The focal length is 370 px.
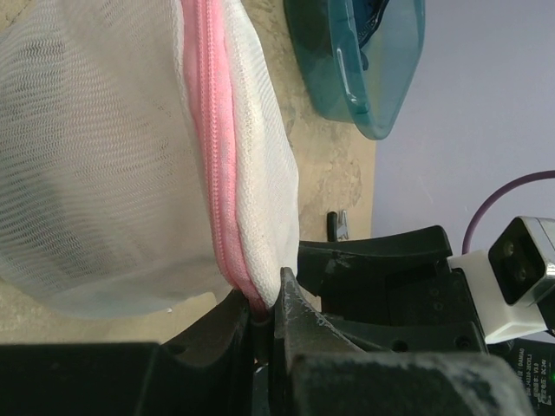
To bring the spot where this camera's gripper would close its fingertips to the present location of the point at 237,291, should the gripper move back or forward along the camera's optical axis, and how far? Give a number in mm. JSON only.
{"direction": "back", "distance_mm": 34}

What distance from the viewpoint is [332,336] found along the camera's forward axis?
8.2cm

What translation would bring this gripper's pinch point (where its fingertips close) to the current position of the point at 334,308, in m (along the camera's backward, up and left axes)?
(-0.112, -0.044, -0.043)

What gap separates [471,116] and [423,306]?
1.857 ft

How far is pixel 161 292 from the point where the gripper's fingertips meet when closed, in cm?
4.8

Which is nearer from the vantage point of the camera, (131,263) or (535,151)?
(131,263)

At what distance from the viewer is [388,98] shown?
0.518 m

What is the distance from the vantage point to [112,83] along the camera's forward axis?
11.5cm

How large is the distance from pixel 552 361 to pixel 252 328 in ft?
0.813

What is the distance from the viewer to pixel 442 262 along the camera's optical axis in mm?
235

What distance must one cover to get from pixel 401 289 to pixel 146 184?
18.1cm

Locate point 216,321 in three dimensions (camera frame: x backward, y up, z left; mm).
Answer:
(-93, -28, 15)

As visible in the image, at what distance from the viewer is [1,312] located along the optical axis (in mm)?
195

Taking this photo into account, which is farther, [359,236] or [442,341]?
[359,236]

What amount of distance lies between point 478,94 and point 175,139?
701mm

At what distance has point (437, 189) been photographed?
705 mm

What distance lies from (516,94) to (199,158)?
2.351 ft

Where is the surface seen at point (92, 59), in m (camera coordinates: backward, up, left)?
(-0.114, 0.045, 0.056)

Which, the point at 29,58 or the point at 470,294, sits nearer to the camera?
the point at 29,58

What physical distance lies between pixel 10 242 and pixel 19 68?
0.208 ft

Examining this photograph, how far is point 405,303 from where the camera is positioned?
0.233 metres

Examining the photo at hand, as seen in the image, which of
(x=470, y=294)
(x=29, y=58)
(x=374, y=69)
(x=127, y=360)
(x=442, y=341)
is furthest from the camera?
(x=374, y=69)

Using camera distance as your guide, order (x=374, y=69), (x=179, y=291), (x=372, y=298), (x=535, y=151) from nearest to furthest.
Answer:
(x=179, y=291), (x=372, y=298), (x=374, y=69), (x=535, y=151)

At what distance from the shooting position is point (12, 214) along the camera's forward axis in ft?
0.444

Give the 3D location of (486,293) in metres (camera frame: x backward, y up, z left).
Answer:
(-0.219, -0.052, -0.126)

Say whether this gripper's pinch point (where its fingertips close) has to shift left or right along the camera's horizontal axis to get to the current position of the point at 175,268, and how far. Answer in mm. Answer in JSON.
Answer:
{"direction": "left", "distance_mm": 35}

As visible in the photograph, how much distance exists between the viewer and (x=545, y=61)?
0.611m
